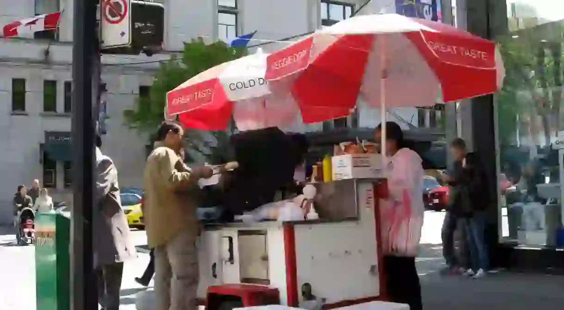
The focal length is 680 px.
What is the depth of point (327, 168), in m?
5.766
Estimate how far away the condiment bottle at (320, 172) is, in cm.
597.3
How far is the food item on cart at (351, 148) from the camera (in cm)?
561.3
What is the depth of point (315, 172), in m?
5.996
